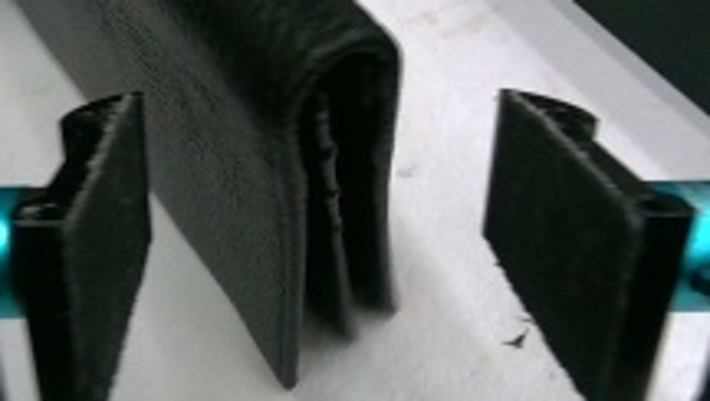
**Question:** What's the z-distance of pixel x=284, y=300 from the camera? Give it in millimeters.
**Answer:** About 129 mm from the camera.

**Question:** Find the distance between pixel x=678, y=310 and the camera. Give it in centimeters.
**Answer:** Roughly 9.1 cm.

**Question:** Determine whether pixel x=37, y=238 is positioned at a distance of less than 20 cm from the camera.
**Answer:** Yep

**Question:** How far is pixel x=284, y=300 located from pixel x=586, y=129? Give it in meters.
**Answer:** I get 0.058 m.

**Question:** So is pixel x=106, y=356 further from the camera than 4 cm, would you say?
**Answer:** Yep

